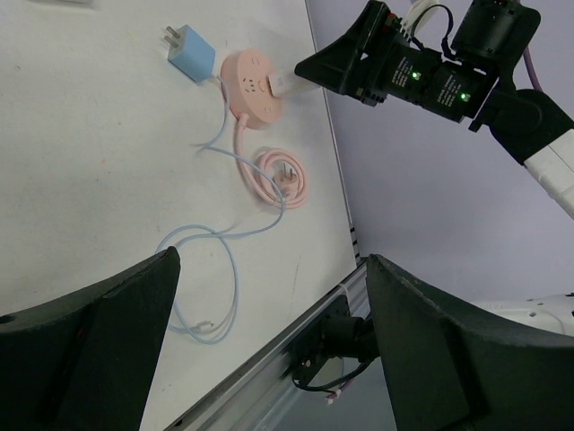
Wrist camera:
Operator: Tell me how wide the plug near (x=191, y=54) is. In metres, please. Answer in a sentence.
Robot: The width across the plug near (x=191, y=54) works out to 0.056m.
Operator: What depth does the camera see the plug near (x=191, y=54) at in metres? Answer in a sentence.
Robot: The camera sees the plug near (x=191, y=54) at a depth of 0.373m.
